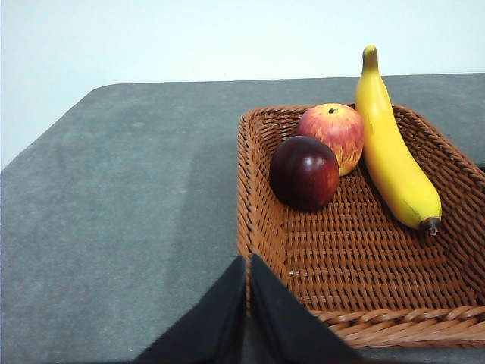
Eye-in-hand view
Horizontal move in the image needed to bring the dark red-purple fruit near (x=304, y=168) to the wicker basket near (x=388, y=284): right.
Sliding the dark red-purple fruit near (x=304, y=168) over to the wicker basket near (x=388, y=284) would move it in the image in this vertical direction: down.
